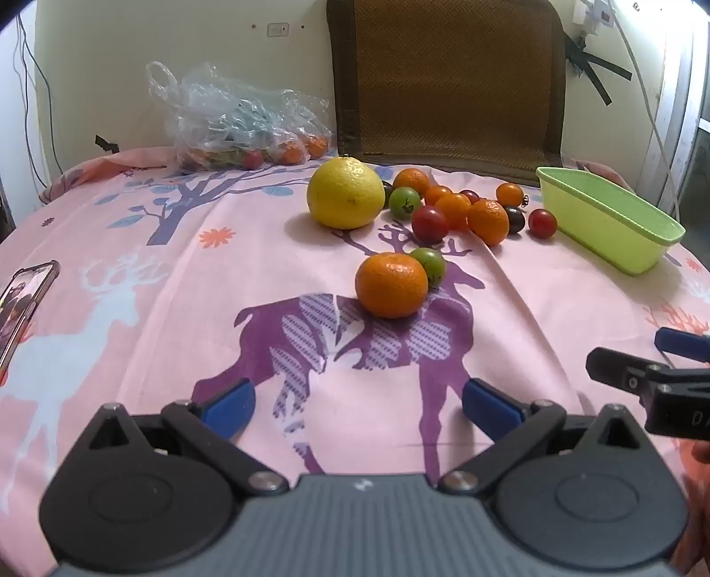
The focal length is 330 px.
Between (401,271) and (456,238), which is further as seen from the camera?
(456,238)

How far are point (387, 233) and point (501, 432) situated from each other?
0.629ft

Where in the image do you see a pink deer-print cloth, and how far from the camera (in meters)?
[178, 275], 0.207 meters

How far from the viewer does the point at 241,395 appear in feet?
0.41

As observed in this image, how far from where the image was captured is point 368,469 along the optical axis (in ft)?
0.40

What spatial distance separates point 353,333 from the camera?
0.574ft

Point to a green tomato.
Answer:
(428, 263)

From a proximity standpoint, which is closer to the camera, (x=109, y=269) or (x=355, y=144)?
(x=109, y=269)

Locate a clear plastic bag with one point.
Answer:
(242, 122)

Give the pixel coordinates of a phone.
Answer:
[22, 302]

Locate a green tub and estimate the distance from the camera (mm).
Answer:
[610,218], 229 mm

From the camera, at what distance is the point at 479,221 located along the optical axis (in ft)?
0.80

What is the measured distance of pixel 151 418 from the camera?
8.1 cm

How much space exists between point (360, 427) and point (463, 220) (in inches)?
7.71

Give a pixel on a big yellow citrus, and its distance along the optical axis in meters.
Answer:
(346, 193), 0.235 meters

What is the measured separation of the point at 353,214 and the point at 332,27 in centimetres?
35.4

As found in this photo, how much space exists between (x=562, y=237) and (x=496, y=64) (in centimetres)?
31.0

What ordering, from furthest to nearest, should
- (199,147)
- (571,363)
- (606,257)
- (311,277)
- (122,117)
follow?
(122,117) > (199,147) > (606,257) > (311,277) > (571,363)

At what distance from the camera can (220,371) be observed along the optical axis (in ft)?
0.51

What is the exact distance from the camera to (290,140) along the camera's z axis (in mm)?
402

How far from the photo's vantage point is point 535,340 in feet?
0.57

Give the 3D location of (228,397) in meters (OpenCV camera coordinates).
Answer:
(-0.051, 0.035, 0.114)

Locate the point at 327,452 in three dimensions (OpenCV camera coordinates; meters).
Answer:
(-0.015, 0.061, 0.129)
